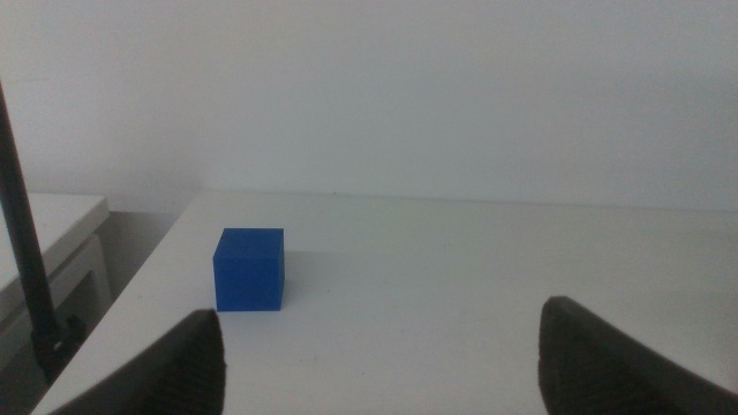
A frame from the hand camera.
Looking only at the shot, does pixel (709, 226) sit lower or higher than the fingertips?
higher

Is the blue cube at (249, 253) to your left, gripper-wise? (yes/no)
yes

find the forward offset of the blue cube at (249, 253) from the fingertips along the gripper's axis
280 millimetres

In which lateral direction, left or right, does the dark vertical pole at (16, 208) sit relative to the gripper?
left

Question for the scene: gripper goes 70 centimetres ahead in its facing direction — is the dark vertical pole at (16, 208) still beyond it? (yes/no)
no

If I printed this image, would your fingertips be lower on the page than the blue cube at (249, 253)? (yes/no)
yes

